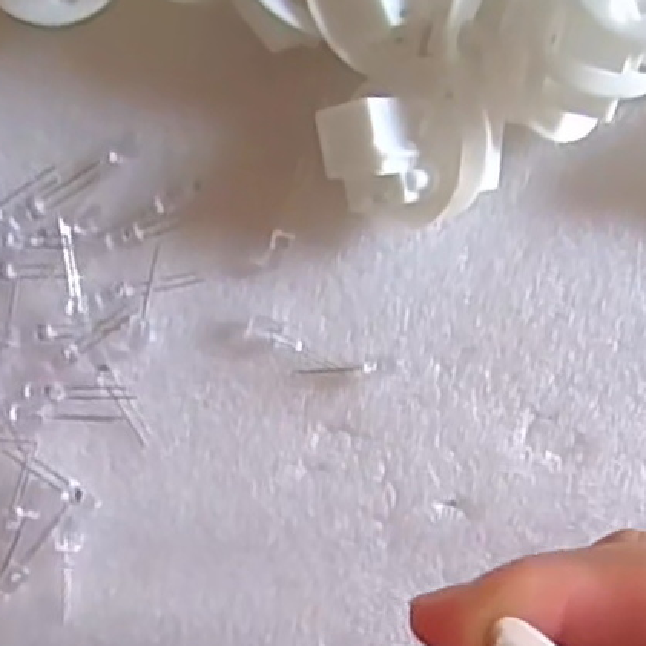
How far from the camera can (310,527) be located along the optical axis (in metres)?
0.223

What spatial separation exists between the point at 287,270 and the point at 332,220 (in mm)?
16

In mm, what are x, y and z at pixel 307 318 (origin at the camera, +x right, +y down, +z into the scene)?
(-3, -1, 228)

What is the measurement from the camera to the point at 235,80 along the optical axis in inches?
9.11

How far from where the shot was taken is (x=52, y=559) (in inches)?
8.94

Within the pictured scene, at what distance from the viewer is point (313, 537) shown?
222 mm

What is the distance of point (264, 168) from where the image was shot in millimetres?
233

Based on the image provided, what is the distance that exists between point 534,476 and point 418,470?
27mm

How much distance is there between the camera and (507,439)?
22.0 cm

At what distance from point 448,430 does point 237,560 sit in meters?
0.058

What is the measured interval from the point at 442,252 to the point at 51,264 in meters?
0.090

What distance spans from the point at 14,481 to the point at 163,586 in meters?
0.042

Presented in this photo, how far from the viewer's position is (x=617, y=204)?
0.738ft

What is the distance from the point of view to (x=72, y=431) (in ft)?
0.758

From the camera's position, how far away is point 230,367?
22.9cm

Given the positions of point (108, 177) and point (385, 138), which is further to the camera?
point (108, 177)

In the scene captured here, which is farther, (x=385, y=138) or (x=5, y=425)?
(x=5, y=425)

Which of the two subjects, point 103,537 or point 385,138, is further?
point 103,537

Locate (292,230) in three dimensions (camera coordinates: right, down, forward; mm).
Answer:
(-7, -21, 230)

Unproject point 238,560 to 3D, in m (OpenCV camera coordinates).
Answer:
(-0.020, 0.055, 0.223)

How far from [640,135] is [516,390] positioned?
65 millimetres
